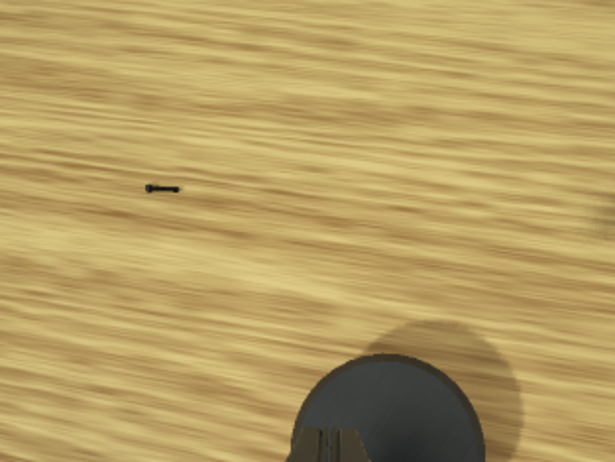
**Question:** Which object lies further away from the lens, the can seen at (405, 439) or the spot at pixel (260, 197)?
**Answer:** the spot at pixel (260, 197)

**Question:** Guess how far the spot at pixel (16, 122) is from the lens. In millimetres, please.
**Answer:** 407 mm

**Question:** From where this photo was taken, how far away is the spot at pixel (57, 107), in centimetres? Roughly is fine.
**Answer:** 41 cm

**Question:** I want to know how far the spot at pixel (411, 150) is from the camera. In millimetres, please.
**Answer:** 363 mm

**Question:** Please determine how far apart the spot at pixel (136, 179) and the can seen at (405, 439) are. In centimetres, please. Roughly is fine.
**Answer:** 21 cm

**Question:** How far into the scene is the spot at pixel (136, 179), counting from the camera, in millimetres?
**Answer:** 384 mm

